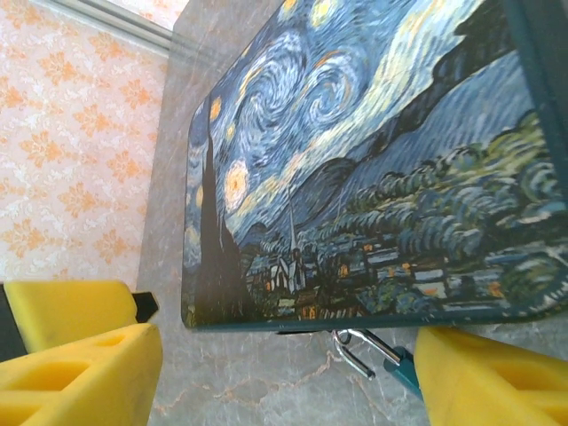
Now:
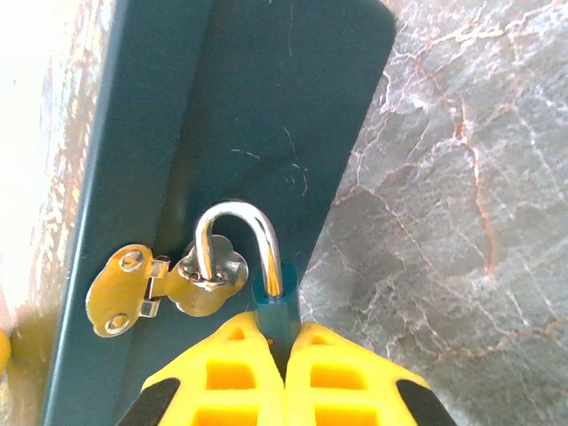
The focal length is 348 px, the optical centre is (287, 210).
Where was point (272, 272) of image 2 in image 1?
moved
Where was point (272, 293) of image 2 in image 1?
moved
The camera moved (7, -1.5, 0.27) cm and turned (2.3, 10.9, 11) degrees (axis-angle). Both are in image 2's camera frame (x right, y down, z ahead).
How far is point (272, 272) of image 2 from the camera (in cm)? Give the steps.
In image 1: it moved, so can't triangulate
Depth by eye ≈ 7.8 cm
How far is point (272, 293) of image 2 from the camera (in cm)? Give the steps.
In image 1: it moved, so can't triangulate
Depth by eye ≈ 7.9 cm
